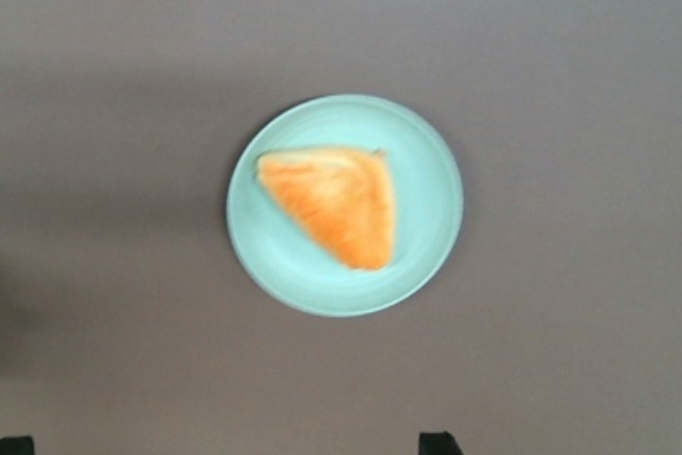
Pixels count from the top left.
> Which would take more wrapping paper to cover completely, the triangular pastry located at (x=336, y=188) or the pale green plate located at (x=298, y=272)?
The pale green plate.
> If someone subtracted the length of the triangular pastry located at (x=336, y=188) from the length of the pale green plate located at (x=298, y=272) and got a positive number, did they make an error?
No.
